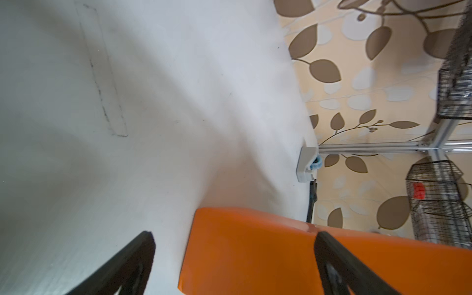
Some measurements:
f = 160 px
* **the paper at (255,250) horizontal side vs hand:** right
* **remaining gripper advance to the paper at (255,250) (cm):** 2.4
